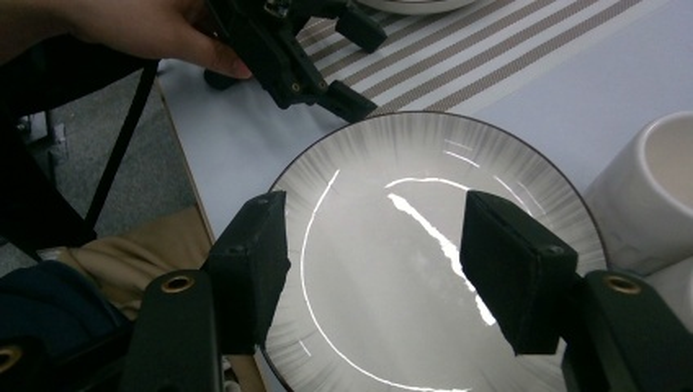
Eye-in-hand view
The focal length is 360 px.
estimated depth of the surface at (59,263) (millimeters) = 260
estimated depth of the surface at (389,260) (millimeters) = 212
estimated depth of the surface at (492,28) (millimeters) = 309
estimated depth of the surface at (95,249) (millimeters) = 292
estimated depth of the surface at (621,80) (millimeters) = 265
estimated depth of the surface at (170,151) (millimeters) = 1164
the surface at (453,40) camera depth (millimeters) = 308
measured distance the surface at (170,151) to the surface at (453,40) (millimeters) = 1086
